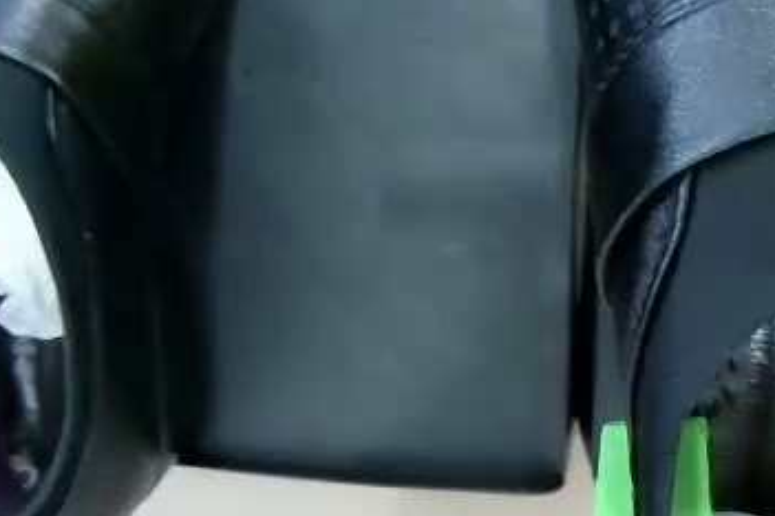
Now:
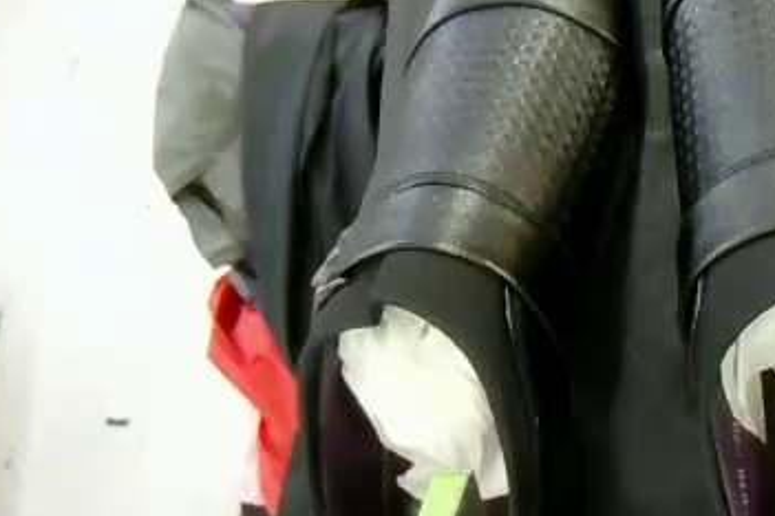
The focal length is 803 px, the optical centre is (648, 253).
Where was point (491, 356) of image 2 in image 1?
[33, 170]
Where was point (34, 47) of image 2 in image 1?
out of view
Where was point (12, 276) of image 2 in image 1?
out of view
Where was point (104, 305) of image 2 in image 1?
out of view
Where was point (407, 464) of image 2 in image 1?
out of view
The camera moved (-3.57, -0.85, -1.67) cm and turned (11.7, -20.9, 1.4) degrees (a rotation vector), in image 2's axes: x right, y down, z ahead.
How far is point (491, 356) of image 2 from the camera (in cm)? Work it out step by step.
Match in image 1: (33, 170)
Lens distortion: too large to triangulate
Depth by eye ≈ 18.9 cm
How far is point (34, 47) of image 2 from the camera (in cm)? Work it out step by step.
Match in image 1: out of view, so can't triangulate
Depth by eye ≈ 204.3 cm
